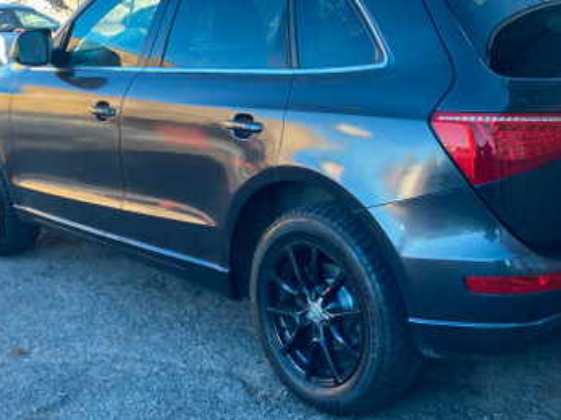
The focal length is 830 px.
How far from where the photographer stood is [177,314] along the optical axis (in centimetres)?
435

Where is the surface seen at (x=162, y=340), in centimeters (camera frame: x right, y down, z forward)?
(-55, 61, 404)

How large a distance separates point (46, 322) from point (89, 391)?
858 mm

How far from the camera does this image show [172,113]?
3.68 meters

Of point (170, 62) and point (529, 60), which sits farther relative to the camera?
point (170, 62)

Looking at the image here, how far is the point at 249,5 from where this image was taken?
3598 mm

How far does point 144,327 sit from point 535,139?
2.32m

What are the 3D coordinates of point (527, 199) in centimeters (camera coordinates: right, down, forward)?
(79, -3, 259)

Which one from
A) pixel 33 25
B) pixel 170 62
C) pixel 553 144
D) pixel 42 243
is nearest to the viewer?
pixel 553 144

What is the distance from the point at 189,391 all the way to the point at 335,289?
82cm

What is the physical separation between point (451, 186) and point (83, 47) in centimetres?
252

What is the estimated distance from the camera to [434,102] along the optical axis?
2712mm

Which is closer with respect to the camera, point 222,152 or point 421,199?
point 421,199

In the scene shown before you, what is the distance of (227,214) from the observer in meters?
3.49

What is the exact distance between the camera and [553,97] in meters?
2.63

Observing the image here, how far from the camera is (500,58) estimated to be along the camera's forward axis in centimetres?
270

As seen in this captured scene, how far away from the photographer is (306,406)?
333 centimetres

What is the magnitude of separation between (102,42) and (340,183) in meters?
1.92

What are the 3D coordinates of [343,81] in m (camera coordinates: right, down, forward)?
(0.23, -0.47, 3.04)

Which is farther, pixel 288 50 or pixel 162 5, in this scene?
pixel 162 5

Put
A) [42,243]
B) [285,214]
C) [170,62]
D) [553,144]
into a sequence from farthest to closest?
[42,243], [170,62], [285,214], [553,144]

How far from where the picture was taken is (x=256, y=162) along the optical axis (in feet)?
10.8

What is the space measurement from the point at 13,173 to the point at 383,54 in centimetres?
274
